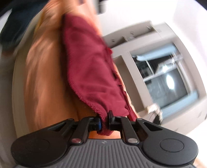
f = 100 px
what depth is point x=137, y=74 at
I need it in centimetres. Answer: 193.5 centimetres.
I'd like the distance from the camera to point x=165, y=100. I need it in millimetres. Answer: 2456 millimetres.
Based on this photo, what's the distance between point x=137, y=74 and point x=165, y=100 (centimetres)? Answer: 138.2 centimetres.
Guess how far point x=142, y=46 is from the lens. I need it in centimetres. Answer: 197.6 centimetres.
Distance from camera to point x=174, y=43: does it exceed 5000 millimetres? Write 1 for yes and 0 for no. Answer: 0
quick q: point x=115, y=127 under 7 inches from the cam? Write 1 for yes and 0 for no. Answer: 1
